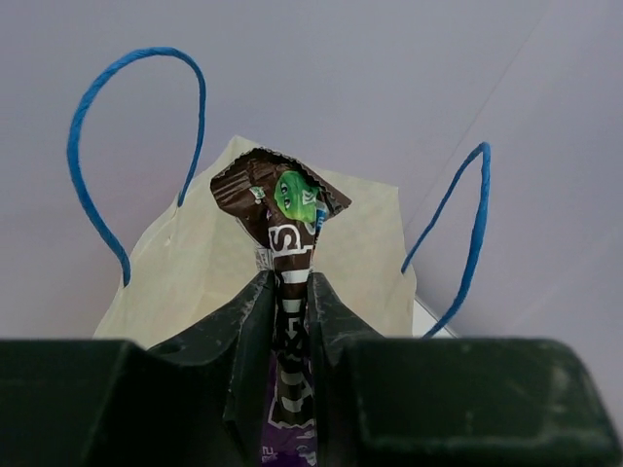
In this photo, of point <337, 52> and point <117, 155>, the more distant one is point <337, 52>.
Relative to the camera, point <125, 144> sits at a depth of 0.274 m.
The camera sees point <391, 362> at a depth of 0.033 m.
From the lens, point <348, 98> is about 0.388 m away.
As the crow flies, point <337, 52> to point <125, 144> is 0.198 m.
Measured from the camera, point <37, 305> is 0.320 m away.
